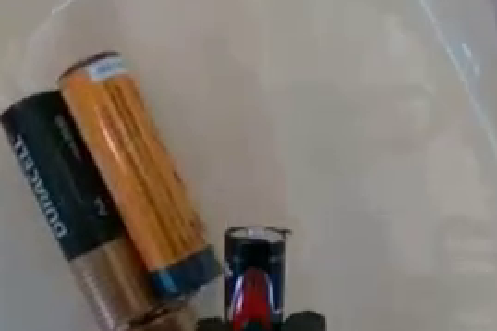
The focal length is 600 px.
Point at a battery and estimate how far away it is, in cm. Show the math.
Position in the image: (98, 87)
Edges: (109, 190), (171, 161)
Span in the image = sqrt((171 - 109)^2 + (190 - 161)^2) = 68 px
Physical span ≈ 1.5 cm
Distance = focal length * physical span / span in the image = 600 * 1.5 / 68 = 13.2 cm
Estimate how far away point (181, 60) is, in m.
0.156
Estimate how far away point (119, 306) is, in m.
0.132
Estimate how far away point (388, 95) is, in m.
0.166
